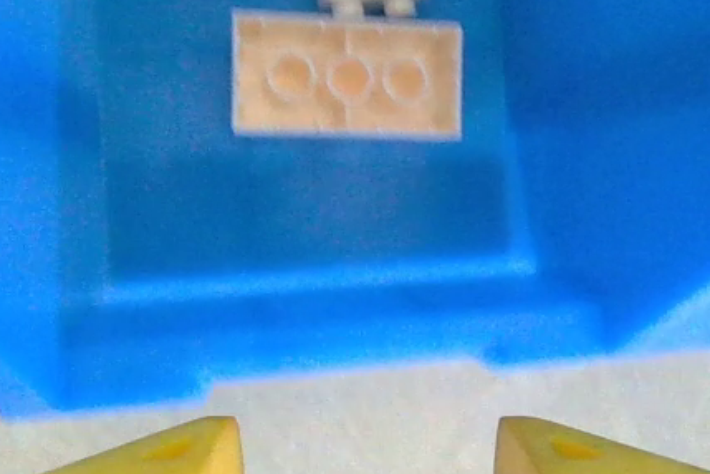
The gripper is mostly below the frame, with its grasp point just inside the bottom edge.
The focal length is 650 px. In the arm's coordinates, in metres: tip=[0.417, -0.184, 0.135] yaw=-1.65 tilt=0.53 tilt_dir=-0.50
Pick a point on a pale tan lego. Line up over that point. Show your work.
Pale tan lego: at (311, 75)
Where the gripper would land: (309, 367)
Offset right in the image ≈ 0.005 m
Offset up in the image ≈ 0.073 m
Image right, in the arm's axes = (cos(yaw), sin(yaw)) = (cos(-1.65), sin(-1.65)) = (-0.079, -0.997)
Image up, in the arm's axes = (-sin(yaw), cos(yaw)) = (0.997, -0.079)
Move = offset right * image right + offset up * image up = 0.005 * (-0.079, -0.997) + 0.073 * (0.997, -0.079) = (0.072, -0.011) m
New position = tip + move = (0.417, -0.184) + (0.072, -0.011) = (0.489, -0.195) m
Length of the move = sqrt(0.072^2 + (-0.011)^2) = 0.073 m
Lined up to begin with (within 0.02 m)? 0.073 >= 0.02, so no
